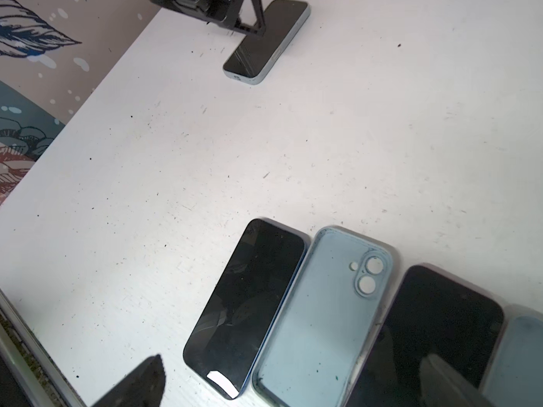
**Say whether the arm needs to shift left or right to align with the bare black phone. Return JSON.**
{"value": "left"}

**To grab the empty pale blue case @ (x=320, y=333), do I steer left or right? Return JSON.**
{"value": "right"}

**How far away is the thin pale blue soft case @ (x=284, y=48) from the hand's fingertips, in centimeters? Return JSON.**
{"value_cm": 40.2}

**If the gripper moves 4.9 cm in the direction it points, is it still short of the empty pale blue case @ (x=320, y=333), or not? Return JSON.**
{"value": true}

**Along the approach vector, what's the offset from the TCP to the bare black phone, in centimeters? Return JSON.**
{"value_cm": 12.2}

